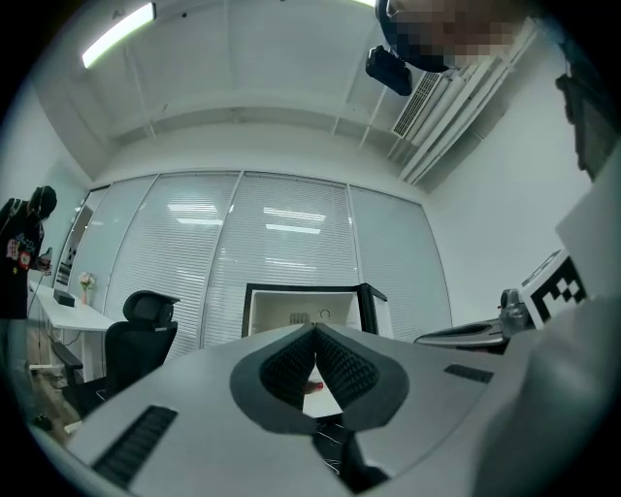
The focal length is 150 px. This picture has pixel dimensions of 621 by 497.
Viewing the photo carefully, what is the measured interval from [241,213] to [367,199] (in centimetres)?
121.0

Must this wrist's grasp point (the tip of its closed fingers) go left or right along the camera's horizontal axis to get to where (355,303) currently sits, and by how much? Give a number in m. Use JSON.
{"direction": "right", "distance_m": 0.158}

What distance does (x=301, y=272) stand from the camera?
1.03 m

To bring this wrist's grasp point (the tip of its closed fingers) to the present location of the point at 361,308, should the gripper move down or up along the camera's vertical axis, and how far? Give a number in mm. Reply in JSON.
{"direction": "down", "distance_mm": 162}

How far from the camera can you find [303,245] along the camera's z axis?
1.11 meters

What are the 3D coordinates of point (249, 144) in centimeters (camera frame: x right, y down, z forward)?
(-74.2, -128.1, 147.0)

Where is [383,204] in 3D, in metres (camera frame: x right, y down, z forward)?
(0.774, -0.490, 1.440)

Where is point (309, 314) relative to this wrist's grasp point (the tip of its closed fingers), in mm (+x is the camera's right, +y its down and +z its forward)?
(-19, 248, 548)

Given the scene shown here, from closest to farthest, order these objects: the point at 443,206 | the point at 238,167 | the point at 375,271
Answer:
the point at 375,271, the point at 238,167, the point at 443,206

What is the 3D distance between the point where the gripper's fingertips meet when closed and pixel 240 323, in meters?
0.96

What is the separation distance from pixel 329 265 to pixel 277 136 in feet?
5.80

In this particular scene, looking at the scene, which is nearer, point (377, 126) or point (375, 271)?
point (375, 271)

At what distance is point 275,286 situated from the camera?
0.48 metres

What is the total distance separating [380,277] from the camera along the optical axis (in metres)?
1.12

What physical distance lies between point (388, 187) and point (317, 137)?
116.7 cm

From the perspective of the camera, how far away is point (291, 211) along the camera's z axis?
1.21 metres

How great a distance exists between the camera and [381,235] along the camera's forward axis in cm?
127.8

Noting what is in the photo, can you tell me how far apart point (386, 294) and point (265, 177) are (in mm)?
1520

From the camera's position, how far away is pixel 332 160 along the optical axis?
5.104ft

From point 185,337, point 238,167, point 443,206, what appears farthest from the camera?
point 443,206

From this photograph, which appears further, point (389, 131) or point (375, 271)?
point (389, 131)

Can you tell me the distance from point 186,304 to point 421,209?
254.5 cm

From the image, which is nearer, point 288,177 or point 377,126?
point 288,177

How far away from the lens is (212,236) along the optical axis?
3.308ft

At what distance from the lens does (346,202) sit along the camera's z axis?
1359 millimetres

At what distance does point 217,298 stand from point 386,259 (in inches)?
52.91

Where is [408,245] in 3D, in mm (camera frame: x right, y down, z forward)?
(970, -50, 1304)
